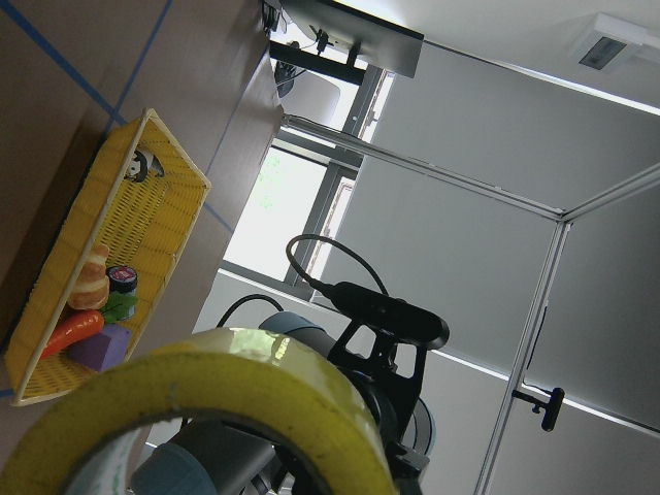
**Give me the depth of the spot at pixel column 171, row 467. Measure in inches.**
13.9 in

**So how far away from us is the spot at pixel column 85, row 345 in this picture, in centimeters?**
73.3 cm

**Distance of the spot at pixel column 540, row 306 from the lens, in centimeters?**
139.9 cm

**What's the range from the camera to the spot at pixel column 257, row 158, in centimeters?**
139.0 cm

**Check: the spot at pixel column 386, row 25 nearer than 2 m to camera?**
Yes

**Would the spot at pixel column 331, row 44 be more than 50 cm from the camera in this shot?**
Yes

